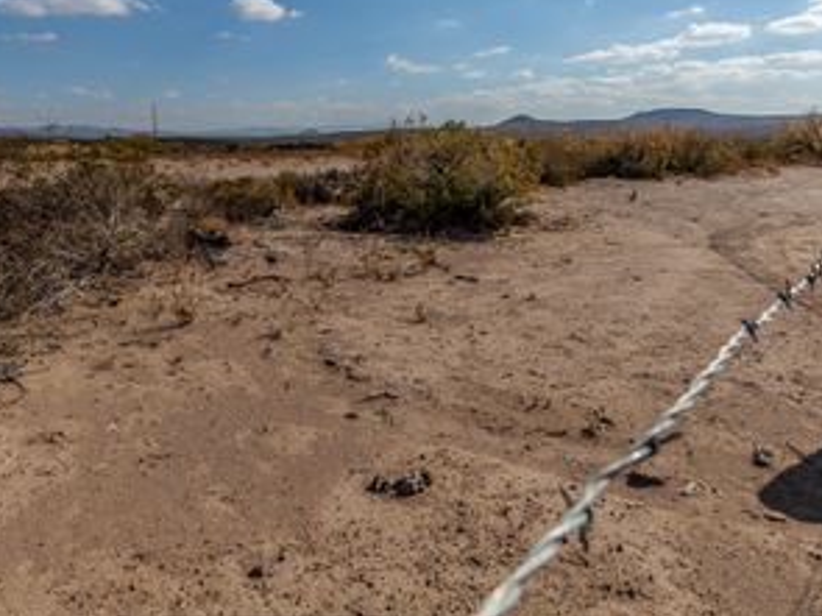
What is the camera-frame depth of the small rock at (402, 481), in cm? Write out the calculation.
Edge pixels: (365, 489), (432, 478)
Physical size parallel to the image plane ≈ 37.8 cm
Size in the image = √((432 − 365)² + (489 − 478)²) = 68 px
Focal length ≈ 710 px
Distance = focal length × physical size ÷ size in the image = 710 × 37.8 ÷ 68 = 394.7 cm
